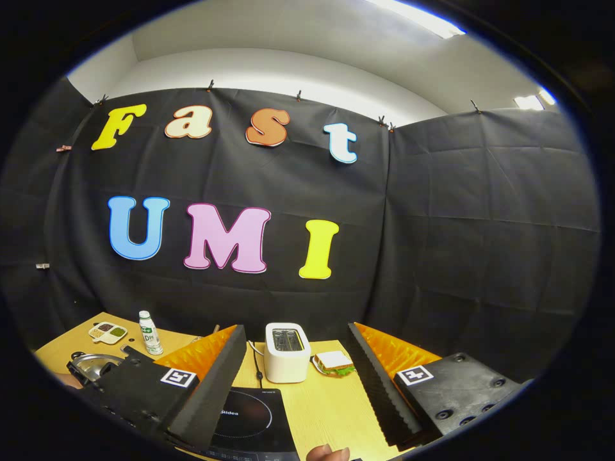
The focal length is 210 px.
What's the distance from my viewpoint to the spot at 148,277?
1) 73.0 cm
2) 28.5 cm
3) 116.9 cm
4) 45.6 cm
1
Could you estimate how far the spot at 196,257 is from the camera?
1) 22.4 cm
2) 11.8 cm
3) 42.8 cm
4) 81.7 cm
4
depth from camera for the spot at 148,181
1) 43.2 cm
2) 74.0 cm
2
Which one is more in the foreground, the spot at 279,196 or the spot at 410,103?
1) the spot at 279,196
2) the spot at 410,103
1
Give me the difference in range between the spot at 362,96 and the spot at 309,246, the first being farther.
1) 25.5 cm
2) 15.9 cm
1
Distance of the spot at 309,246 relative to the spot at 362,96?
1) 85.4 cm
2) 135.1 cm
2
